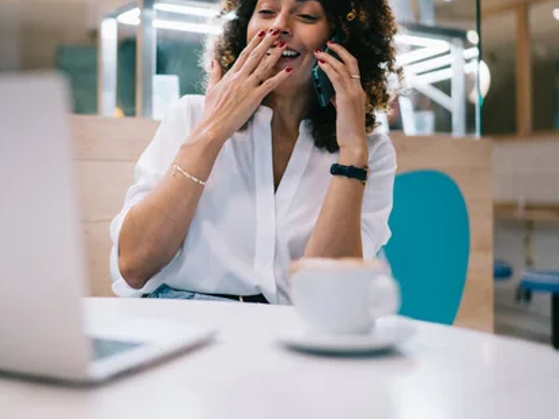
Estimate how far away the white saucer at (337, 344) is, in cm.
58.6
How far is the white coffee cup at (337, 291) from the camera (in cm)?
62.5
